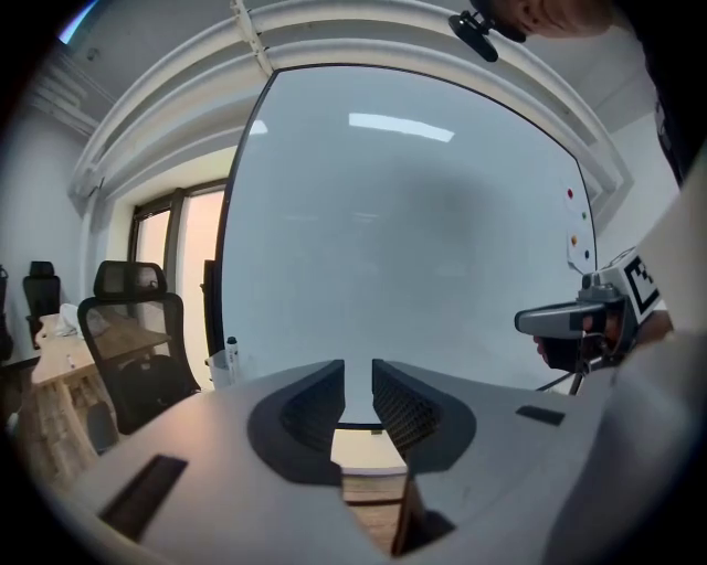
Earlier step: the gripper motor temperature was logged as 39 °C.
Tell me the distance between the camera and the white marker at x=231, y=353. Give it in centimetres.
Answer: around 20.5 centimetres
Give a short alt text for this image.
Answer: Gripper's view of a blank whiteboard in an office room.
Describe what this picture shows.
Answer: A fisheye view from a gripper shows a large blank whiteboard in a room with office chairs and a wooden table, with a person holding another device on the right.
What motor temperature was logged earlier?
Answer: 39 °C
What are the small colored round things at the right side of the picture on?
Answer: They are on the whiteboard.
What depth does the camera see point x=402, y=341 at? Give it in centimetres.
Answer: around 26.9 centimetres
